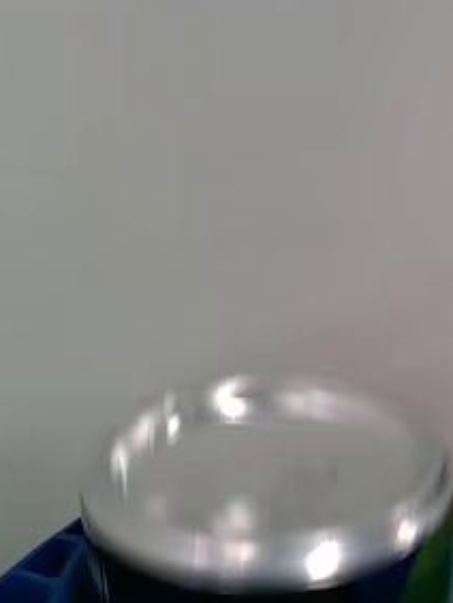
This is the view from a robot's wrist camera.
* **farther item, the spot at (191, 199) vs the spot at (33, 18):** the spot at (191, 199)
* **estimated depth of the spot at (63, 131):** 251 millimetres
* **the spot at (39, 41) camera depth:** 232 millimetres
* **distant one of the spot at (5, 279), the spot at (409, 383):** the spot at (409, 383)
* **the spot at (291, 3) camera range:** 266 millimetres
